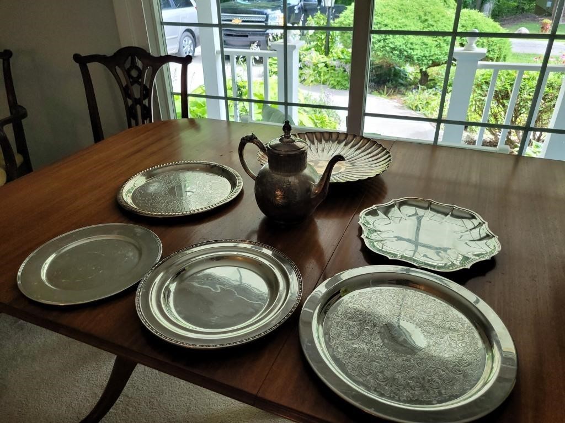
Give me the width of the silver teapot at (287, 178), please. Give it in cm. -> Roughly 21.6 cm.
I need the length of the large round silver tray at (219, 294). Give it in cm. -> Roughly 32.6 cm.
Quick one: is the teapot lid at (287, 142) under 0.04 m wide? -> No.
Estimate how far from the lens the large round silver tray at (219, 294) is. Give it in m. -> Roughly 1.102 m.
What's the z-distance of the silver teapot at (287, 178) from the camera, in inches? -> Roughly 48.5 in.
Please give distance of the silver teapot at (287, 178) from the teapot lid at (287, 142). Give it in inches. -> Roughly 3.1 in.
